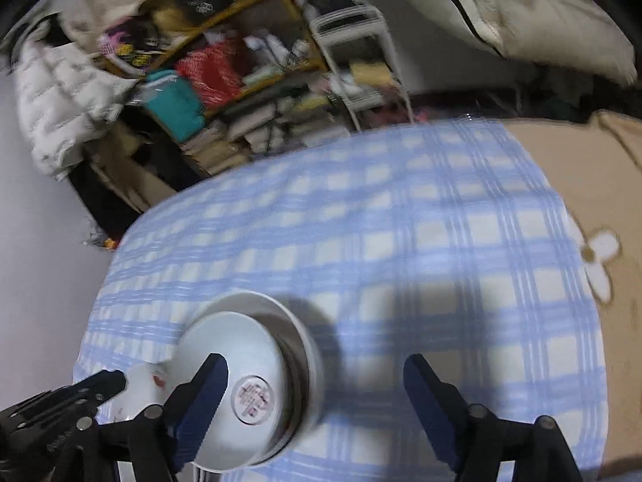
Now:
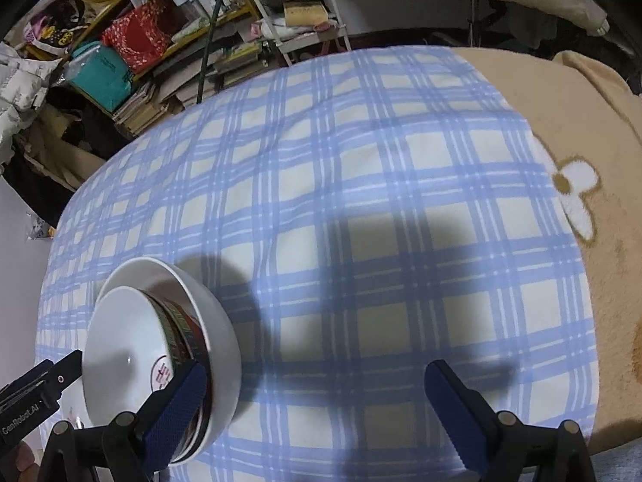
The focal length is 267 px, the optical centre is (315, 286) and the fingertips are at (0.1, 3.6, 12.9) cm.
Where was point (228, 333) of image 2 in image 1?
[322, 363]
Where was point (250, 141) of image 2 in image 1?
[336, 203]
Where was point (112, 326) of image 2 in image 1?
[210, 343]
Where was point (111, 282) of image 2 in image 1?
[214, 306]
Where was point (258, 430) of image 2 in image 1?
[323, 448]
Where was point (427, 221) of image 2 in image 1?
[480, 288]
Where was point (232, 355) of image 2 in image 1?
[320, 383]
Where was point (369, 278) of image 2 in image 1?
[433, 329]
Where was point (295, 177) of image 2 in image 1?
[378, 242]
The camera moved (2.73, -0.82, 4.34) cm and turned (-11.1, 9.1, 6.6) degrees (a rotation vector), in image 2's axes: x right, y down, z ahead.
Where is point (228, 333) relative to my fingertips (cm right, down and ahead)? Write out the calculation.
Same point in image 1: (322, 363)
Lens distortion: too large to triangulate
Estimated depth ≈ 14.6 cm
Right of the camera ≈ -5.0 cm
Down from the camera ≈ 2.7 cm
Offset = (right, down, depth) − fingertips = (-5.0, 2.7, 14.6) − (0.1, 3.6, 12.9) = (-5.1, -0.9, 1.7) cm
Would closing now pinch that exact spot? no
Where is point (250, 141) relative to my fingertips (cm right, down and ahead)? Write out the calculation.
Same point in image 1: (336, 203)
Lens distortion: too large to triangulate
Estimated depth ≈ 22.1 cm
Right of the camera ≈ -6.2 cm
Down from the camera ≈ -13.7 cm
Offset = (right, down, depth) − fingertips = (-6.2, -13.7, 22.1) − (0.1, 3.6, 12.9) = (-6.3, -17.3, 9.2) cm
Would closing now pinch that exact spot? no
